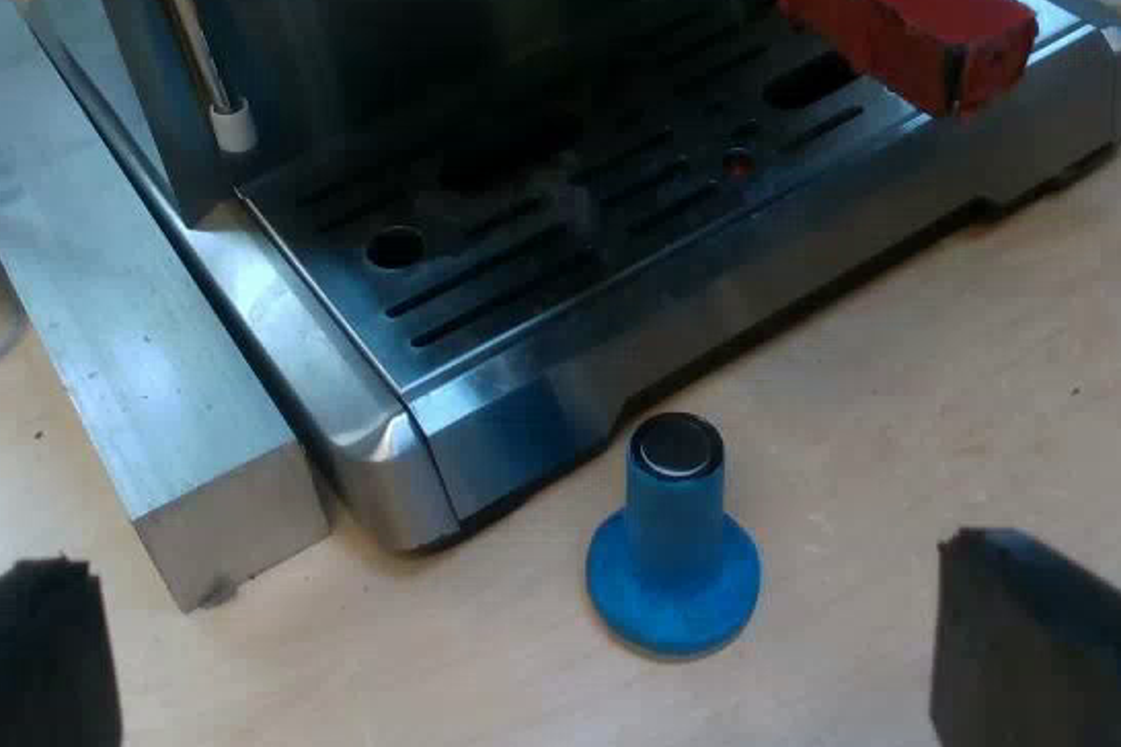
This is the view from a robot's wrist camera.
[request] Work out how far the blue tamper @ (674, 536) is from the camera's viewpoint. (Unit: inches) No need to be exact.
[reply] 13 in
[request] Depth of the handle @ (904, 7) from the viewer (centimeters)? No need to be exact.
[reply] 22 cm
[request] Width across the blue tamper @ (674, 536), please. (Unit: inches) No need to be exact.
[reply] 2 in
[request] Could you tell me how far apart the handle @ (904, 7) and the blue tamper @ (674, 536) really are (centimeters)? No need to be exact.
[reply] 15 cm
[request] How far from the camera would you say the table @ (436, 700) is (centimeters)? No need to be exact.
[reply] 36 cm
